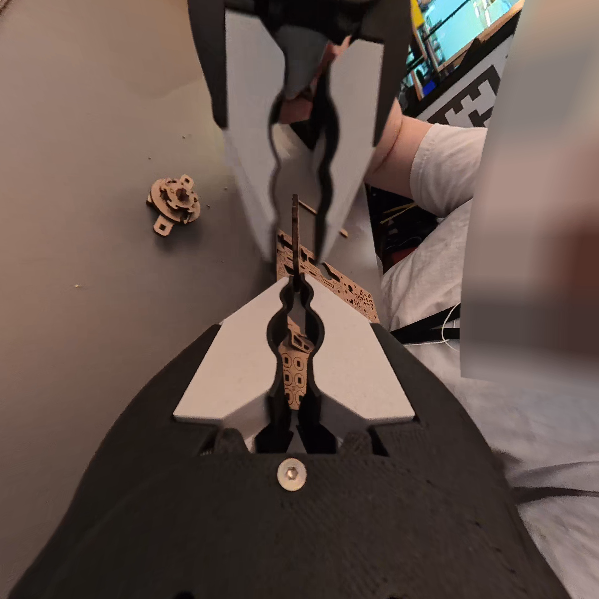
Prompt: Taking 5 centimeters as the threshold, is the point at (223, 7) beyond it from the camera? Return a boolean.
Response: True

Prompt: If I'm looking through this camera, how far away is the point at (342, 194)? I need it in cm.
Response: 13.0 centimeters.

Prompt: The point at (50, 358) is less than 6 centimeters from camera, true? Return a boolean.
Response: False

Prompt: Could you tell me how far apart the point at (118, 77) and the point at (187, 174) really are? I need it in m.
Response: 0.072 meters.

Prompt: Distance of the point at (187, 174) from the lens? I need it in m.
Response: 0.192 meters.

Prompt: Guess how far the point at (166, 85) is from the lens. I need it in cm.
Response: 20.1 centimeters.

